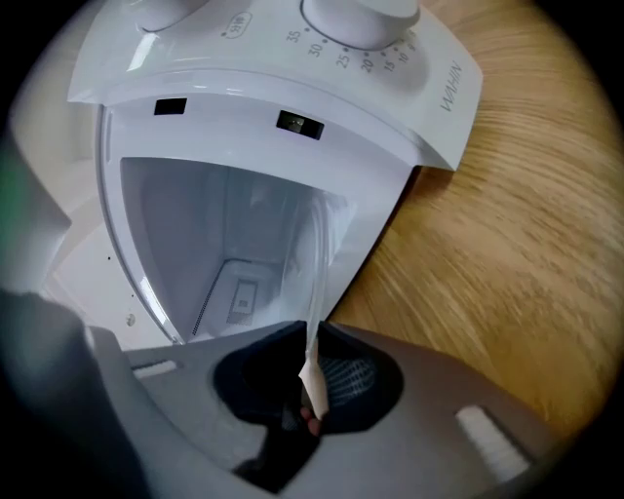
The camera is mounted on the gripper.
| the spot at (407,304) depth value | 9.3 centimetres |
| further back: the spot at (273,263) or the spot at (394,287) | the spot at (273,263) |
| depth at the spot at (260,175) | 29.9 centimetres |
